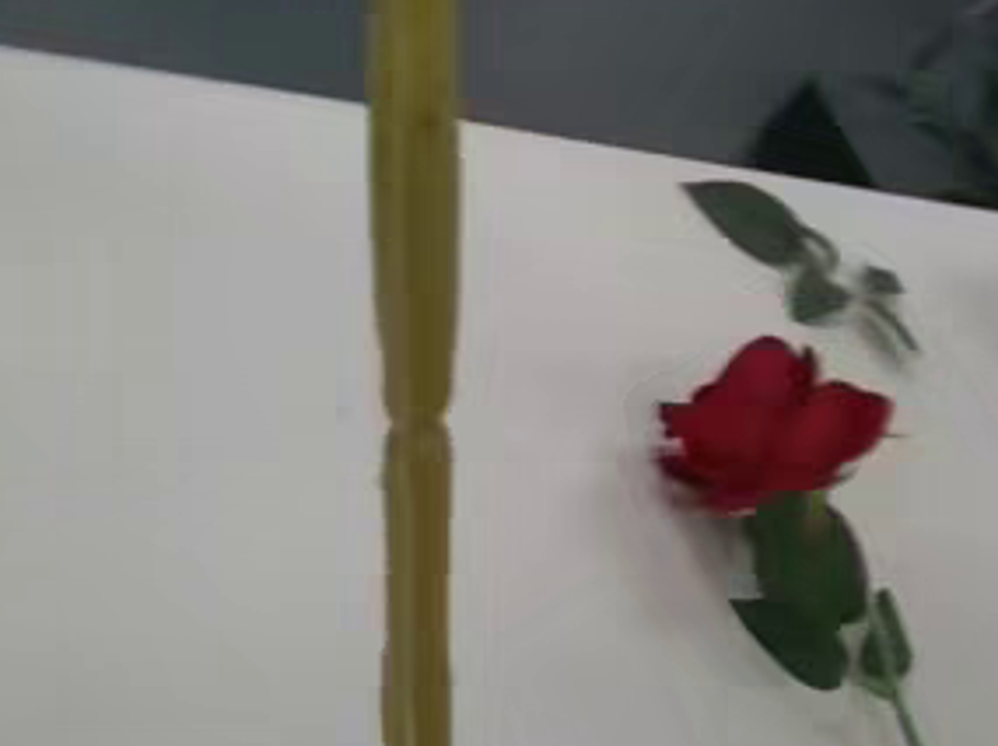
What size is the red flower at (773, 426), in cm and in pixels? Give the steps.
True size ≈ 7.5 cm
Edges: (686, 489), (835, 383)
Apparent size = √((835 - 686)² + (489 - 383)²) = 183 px
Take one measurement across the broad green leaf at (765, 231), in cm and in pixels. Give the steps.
True size ≈ 6.2 cm
Edges: (717, 183), (796, 262)
Apparent size = √((796 - 717)² + (262 - 183)²) = 112 px
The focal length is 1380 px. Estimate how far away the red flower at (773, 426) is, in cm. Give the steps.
Depth = focal length × true size / apparent size = 1380 × 7.5 / 183 = 56.6 cm
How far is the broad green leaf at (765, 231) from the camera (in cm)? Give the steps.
Depth = focal length × true size / apparent size = 1380 × 6.2 / 112 = 76.4 cm
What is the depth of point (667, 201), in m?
0.736
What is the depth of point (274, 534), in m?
0.455
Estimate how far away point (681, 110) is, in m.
2.654
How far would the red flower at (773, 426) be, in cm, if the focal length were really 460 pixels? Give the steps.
Depth = focal length × true size / apparent size = 460 × 7.5 / 183 = 18.9 cm
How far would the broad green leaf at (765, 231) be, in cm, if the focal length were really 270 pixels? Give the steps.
Depth = focal length × true size / apparent size = 270 × 6.2 / 112 = 14.9 cm
